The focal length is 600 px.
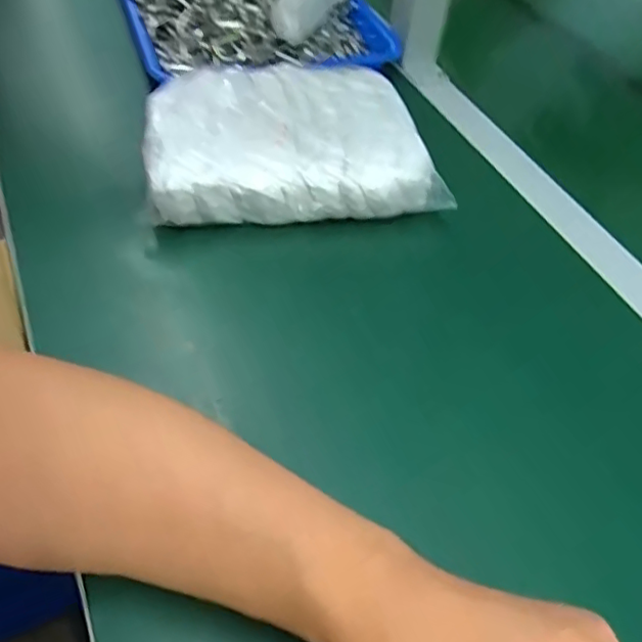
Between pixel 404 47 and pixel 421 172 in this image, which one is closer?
pixel 421 172

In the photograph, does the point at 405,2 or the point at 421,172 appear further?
the point at 405,2

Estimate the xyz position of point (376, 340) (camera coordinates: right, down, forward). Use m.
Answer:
(0.044, 0.016, 0.473)

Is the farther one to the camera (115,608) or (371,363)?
(371,363)

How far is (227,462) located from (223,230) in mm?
235

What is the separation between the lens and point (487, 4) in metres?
1.431

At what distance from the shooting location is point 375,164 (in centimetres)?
45.4

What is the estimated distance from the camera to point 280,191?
43.6cm

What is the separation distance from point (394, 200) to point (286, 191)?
8.4 centimetres

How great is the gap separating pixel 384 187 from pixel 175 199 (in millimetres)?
154

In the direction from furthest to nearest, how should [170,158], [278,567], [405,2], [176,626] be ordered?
[405,2]
[170,158]
[176,626]
[278,567]

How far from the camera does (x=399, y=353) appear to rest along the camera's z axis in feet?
1.560

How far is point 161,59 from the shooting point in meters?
0.551

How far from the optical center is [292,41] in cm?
57.1

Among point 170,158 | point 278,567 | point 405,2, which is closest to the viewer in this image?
point 278,567

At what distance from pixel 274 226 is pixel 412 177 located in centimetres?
11.1

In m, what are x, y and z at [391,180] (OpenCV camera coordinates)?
(0.052, -0.105, 0.449)

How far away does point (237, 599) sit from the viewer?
25.4cm

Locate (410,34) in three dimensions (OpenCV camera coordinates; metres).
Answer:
(0.088, -0.284, 0.596)

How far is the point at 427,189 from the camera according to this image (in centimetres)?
45.9

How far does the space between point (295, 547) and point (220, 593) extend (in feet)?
0.152

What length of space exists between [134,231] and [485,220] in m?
0.263

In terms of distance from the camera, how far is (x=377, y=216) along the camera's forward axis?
46.6 centimetres
